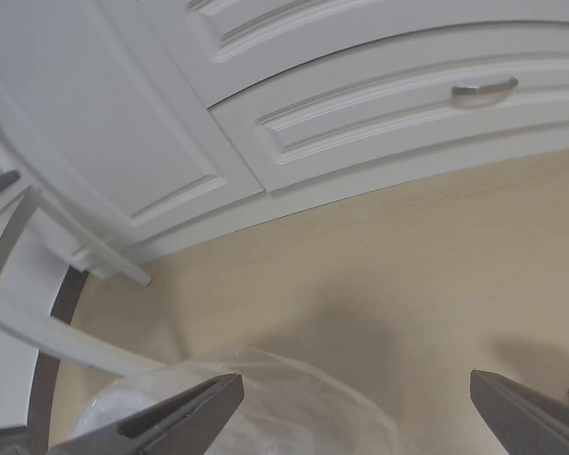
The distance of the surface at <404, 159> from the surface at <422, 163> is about 38 mm.
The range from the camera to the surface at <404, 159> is 398 mm.
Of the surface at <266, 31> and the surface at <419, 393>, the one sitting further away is the surface at <266, 31>.
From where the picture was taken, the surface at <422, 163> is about 398 mm away.
